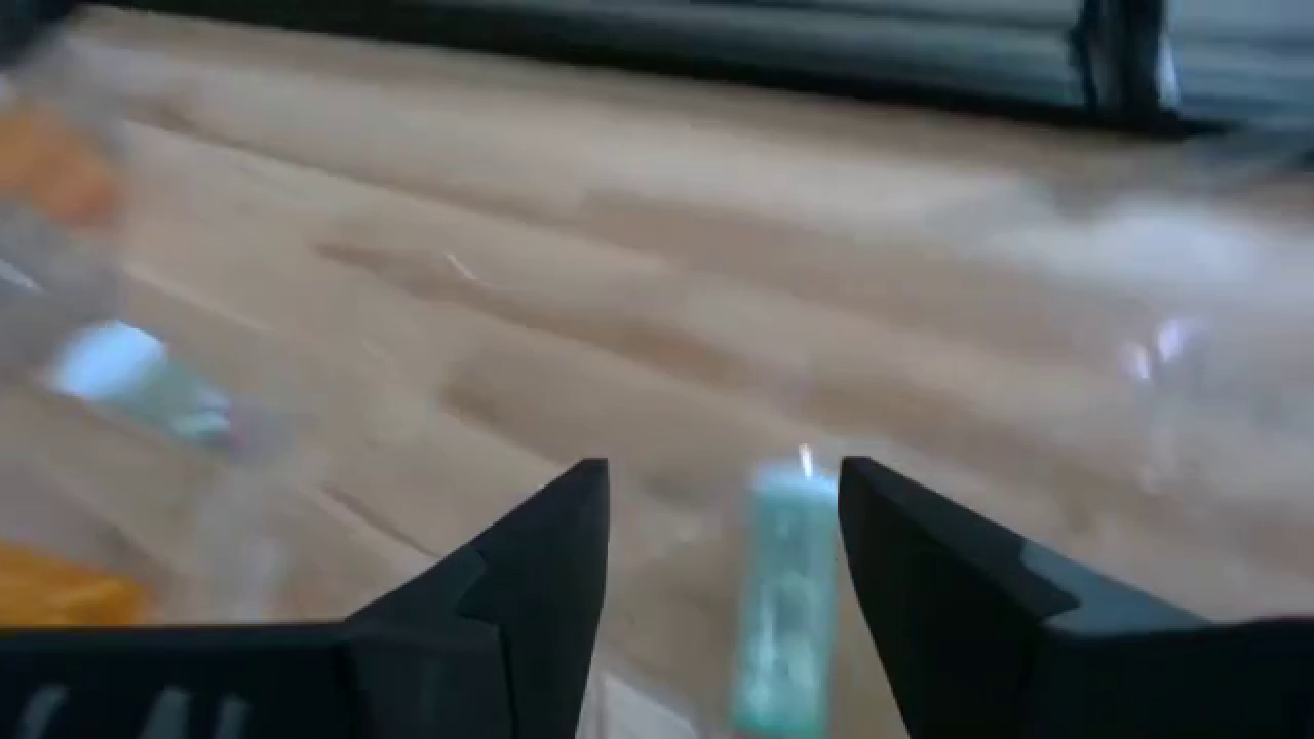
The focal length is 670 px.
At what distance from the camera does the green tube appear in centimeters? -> roughly 17.9 centimeters
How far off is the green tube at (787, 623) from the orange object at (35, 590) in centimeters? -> roughly 25.2 centimeters
